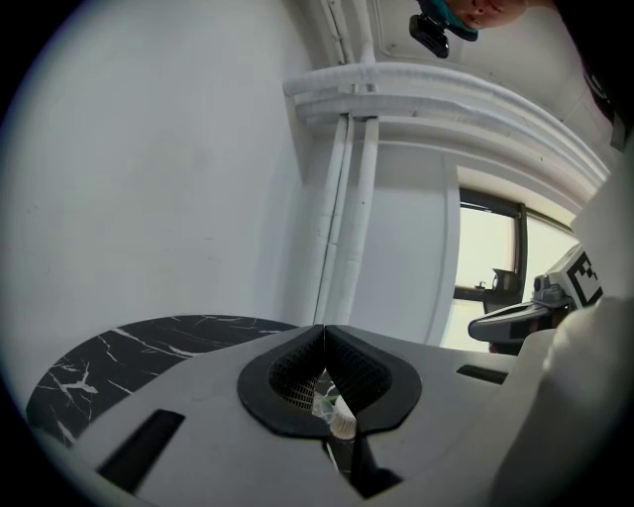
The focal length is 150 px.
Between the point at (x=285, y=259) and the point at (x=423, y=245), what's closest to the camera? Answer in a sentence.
The closer one is the point at (x=423, y=245).

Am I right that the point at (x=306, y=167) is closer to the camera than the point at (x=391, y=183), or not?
No.

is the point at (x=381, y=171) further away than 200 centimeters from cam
No.

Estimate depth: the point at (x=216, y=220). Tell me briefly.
Depth: 50.2 centimeters.

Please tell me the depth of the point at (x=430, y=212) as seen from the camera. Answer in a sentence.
I'd estimate 80.4 centimeters.

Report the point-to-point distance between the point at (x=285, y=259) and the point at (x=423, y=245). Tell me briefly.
Somewhere around 89.8 centimeters.

